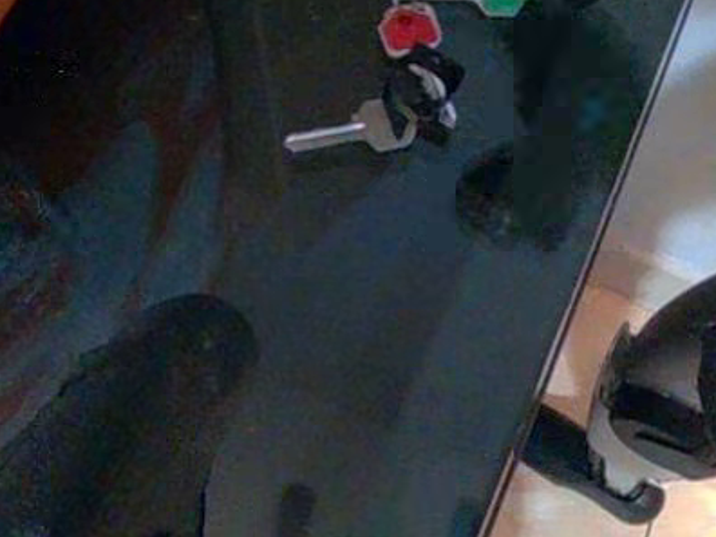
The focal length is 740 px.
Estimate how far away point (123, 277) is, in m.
0.233
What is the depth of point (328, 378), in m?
0.231
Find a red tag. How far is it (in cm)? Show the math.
Location: (407, 26)
Opposite edges: (380, 37), (436, 19)
Span in pixels = √((436 - 380)² + (37 - 19)²) = 59 px
Physical span ≈ 2.3 cm
Depth = focal length × physical span / span in pixels = 740 × 2.3 / 59 = 28.8 cm
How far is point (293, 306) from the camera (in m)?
0.236
